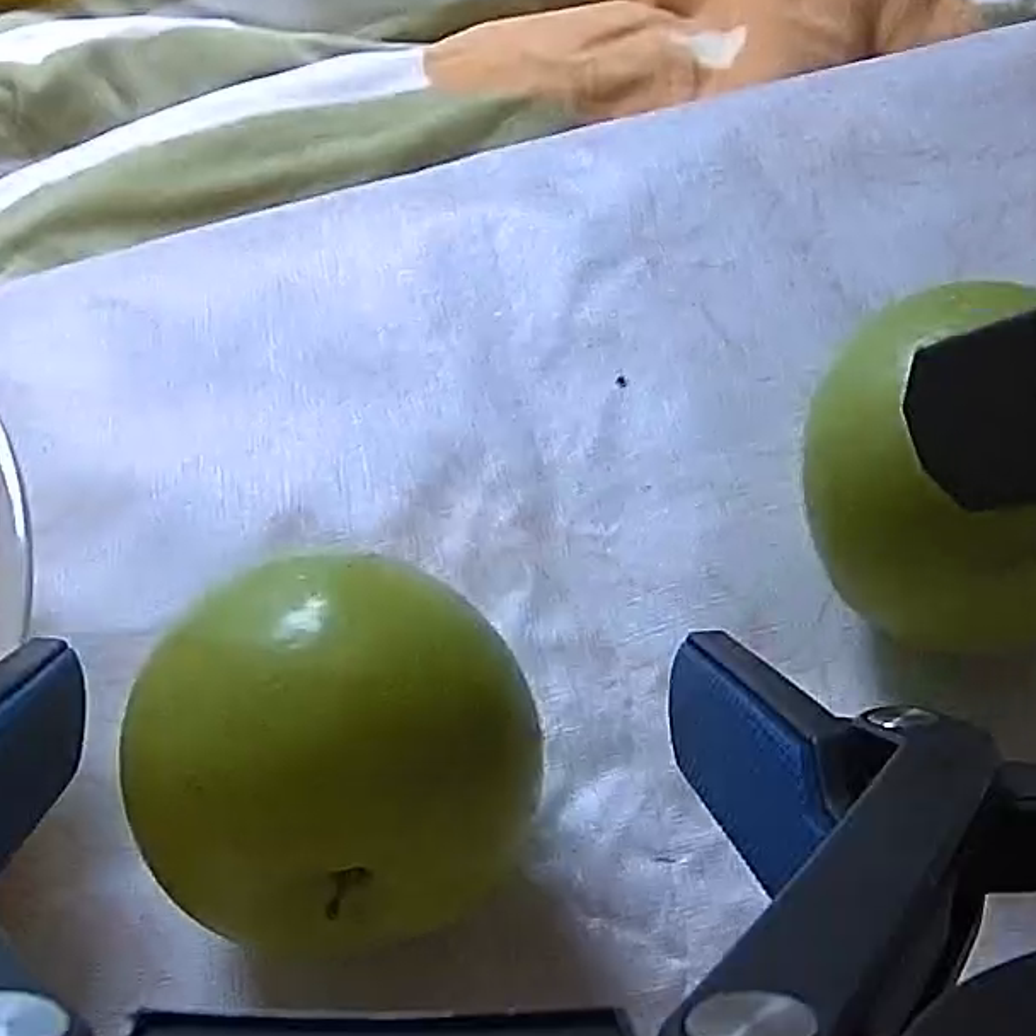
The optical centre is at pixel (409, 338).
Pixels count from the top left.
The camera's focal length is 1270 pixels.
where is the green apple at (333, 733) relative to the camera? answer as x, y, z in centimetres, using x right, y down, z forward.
(-0.5, 4.1, 14.0)
